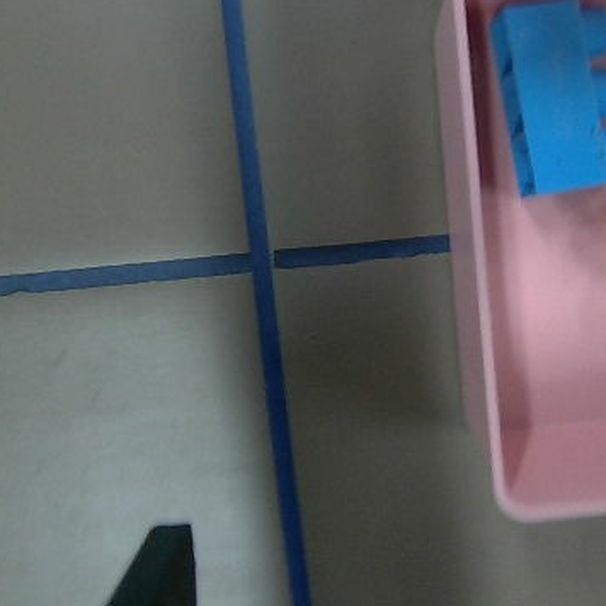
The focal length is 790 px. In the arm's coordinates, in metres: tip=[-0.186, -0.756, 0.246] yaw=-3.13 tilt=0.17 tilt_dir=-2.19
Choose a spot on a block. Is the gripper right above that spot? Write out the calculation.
Block: pixel (547, 43)
Spot straight below the gripper: (358, 373)
Gap right in the image ≈ 0.092 m
Gap up in the image ≈ 0.162 m
Image right, in the arm's axes = (cos(yaw), sin(yaw)) = (cos(-3.13), sin(-3.13)) = (-1.000, -0.012)
Image up, in the arm's axes = (-sin(yaw), cos(yaw)) = (0.012, -1.000)
Move = gap right × image right + gap up × image up = 0.092 × (-1.000, -0.012) + 0.162 × (0.012, -1.000) = (-0.090, -0.163) m
Target = tip + move = (-0.186, -0.756) + (-0.090, -0.163) = (-0.276, -0.919) m
Length of the move = √((-0.090)² + (-0.163)²) = 0.186 m
Lined up (within 0.02 m)? 0.186 ≥ 0.02, so no
